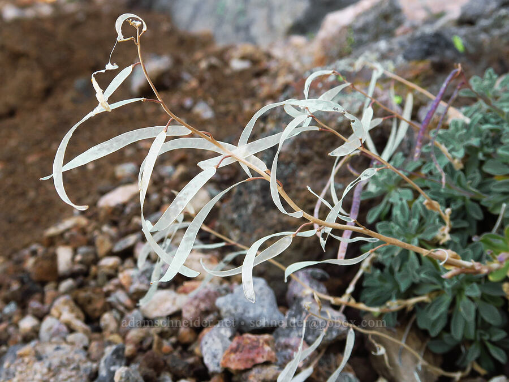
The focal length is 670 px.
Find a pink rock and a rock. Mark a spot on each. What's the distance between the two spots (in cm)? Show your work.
Pink rock: pixel (249, 351), depth: about 24.7 cm
Rock: pixel (250, 309), depth: about 26.3 cm
Gap across the image: about 1.3 cm
Depth gap = 26.3 - 24.7 = 1.6 cm
Straight-line distance = sqrt(gap across the image^2 + depth gap^2) = sqrt(1.3^2 + 1.6^2) = 2.1 cm
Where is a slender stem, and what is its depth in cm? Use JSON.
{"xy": [305, 215], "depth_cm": 19.3}
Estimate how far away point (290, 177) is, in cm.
29.4
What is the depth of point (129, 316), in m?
0.286
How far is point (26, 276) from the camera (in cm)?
32.6
